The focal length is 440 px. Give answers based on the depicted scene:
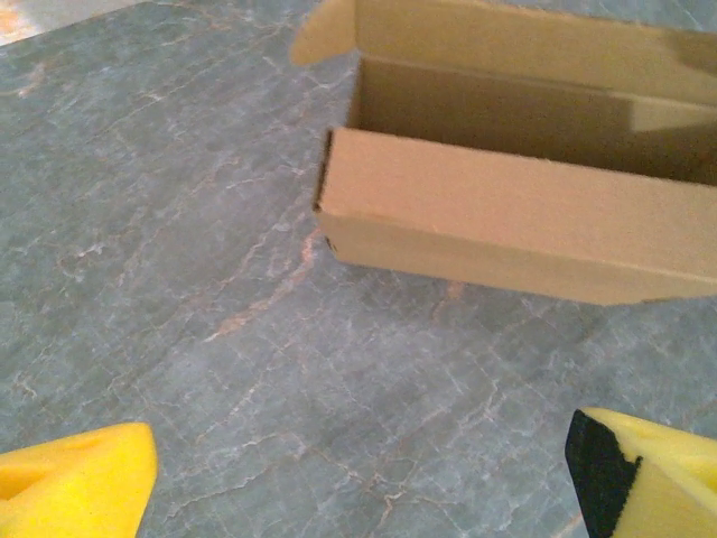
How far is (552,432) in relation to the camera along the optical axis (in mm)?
300

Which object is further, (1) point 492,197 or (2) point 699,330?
(2) point 699,330

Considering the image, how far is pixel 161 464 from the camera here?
0.301m

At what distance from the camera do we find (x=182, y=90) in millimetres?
373

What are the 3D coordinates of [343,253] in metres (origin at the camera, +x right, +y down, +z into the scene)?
(-0.006, -0.011, 0.294)

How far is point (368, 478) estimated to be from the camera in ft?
0.969

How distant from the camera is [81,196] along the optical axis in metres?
0.351

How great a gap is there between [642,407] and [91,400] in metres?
0.387

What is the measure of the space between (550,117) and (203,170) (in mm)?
256

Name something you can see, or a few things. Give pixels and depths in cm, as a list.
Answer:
- box (505, 213): 19.2 cm

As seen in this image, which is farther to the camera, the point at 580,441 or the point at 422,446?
the point at 422,446

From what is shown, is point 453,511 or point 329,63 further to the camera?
point 329,63

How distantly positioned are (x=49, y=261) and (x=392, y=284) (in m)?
0.265

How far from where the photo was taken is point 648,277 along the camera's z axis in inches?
7.72

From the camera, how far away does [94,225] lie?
34.4cm

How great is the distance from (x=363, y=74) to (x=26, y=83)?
32.3 cm

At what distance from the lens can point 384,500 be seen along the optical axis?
0.292m

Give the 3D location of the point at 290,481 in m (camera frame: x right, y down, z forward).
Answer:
(-0.042, 0.143, 0.296)
